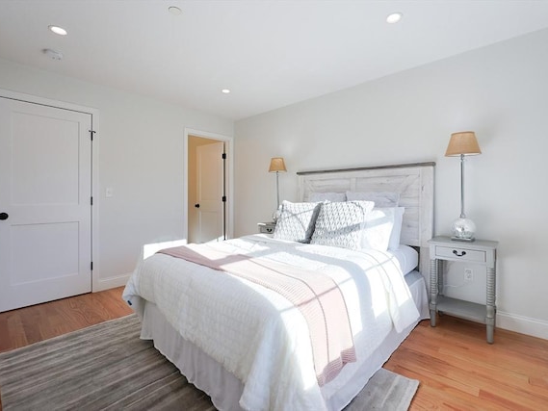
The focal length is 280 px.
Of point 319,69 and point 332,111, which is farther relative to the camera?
point 332,111

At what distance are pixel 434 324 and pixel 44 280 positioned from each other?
3930 mm

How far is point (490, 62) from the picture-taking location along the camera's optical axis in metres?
2.34

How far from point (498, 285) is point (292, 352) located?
88.0 inches

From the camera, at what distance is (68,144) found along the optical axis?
312 centimetres

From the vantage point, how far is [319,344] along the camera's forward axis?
1211 millimetres

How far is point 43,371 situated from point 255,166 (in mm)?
3344

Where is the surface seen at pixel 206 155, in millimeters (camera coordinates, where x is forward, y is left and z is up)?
(5090, 1238, 922)

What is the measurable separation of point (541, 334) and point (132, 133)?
4.63 metres

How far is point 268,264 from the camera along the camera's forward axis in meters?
1.77

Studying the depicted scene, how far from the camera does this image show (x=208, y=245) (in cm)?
232

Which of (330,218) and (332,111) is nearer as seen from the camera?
(330,218)

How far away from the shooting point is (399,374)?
175 centimetres

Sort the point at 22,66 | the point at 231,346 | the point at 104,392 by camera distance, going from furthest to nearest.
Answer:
the point at 22,66 → the point at 104,392 → the point at 231,346

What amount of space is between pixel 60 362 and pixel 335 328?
1.94m

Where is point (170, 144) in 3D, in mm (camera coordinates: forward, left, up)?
(3949, 1466, 865)

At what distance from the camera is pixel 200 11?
1965 mm

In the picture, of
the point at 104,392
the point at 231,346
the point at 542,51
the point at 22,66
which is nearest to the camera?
the point at 231,346

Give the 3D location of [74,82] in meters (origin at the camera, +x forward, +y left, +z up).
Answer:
(3.13, 2.24, 1.39)

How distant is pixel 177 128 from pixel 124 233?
5.33 ft

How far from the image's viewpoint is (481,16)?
199 cm

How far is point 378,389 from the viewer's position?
1.61 m
